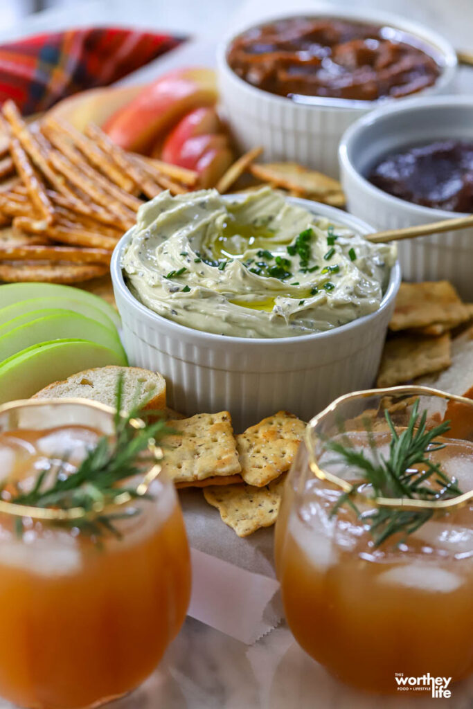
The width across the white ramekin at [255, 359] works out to 8.7 cm.
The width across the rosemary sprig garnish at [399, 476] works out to 3.5 cm.
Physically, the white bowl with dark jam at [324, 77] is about 11.1 cm in length.
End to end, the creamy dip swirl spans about 9.1 cm.
